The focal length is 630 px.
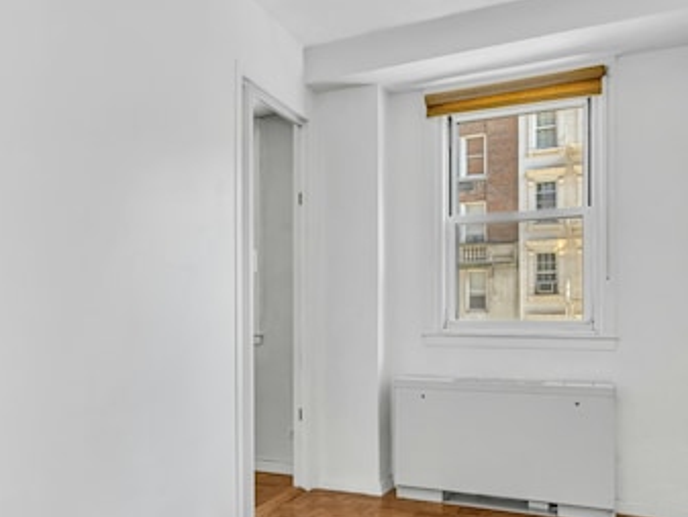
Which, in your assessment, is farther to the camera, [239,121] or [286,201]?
[286,201]

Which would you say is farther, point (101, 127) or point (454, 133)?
point (454, 133)

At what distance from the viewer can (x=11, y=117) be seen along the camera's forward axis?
1928 millimetres

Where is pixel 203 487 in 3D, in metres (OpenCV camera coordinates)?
(-0.63, 1.03, 2.73)

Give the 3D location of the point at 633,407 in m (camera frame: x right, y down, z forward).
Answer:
(1.57, 0.82, 3.40)

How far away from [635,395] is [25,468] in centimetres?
299

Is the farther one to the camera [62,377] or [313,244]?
[313,244]

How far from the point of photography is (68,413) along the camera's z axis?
6.68 feet

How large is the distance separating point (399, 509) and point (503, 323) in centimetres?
125

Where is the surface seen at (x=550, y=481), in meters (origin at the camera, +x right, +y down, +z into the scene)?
(1.10, 1.19, 3.30)

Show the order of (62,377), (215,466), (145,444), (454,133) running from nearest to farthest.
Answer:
(62,377) → (145,444) → (215,466) → (454,133)

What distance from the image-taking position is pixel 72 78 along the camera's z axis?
217cm

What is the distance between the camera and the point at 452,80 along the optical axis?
12.8ft

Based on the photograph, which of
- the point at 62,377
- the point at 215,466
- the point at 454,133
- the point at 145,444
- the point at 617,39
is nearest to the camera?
the point at 62,377

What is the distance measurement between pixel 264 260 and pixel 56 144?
2424 millimetres

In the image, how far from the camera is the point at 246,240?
3.19 meters

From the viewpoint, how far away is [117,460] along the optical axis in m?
2.24

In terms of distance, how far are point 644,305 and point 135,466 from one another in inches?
107

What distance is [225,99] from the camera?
308cm

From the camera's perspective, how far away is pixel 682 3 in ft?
10.1

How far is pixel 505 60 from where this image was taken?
3.62 metres

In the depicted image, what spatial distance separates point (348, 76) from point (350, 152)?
17.1 inches

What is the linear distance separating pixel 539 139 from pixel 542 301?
0.95 meters
